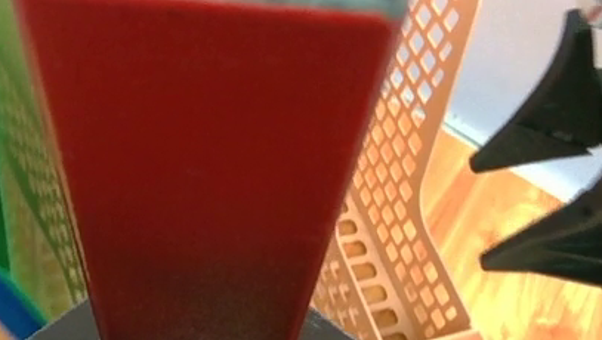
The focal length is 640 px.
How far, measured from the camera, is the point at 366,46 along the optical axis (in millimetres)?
42

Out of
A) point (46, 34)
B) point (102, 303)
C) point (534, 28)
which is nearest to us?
point (46, 34)

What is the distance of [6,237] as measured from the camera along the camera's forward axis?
252mm

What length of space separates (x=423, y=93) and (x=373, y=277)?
178mm

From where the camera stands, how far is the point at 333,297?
58.6 cm

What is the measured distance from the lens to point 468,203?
2.314 feet

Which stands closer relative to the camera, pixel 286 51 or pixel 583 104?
pixel 286 51

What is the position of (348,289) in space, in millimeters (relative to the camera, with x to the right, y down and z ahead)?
(40, 107, 583)

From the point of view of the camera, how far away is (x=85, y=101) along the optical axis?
44 mm

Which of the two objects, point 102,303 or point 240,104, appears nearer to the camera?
point 240,104

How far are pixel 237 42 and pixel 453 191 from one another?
688 mm

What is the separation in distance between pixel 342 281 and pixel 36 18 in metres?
0.56

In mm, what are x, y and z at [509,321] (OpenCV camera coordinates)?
(193, 143, 633)

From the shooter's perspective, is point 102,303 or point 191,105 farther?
point 102,303

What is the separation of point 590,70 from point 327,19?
1.254ft

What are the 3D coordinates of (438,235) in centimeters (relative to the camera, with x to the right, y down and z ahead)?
(13.5, 6.7, 67.1)

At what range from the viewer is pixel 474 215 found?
2.292 feet

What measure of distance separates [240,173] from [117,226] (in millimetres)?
13

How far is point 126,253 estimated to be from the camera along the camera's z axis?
0.06m

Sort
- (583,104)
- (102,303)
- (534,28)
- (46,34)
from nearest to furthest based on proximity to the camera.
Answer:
(46,34) < (102,303) < (583,104) < (534,28)

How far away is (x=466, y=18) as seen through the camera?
0.49 meters

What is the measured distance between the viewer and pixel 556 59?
0.39 metres

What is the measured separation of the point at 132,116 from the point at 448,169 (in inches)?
27.66
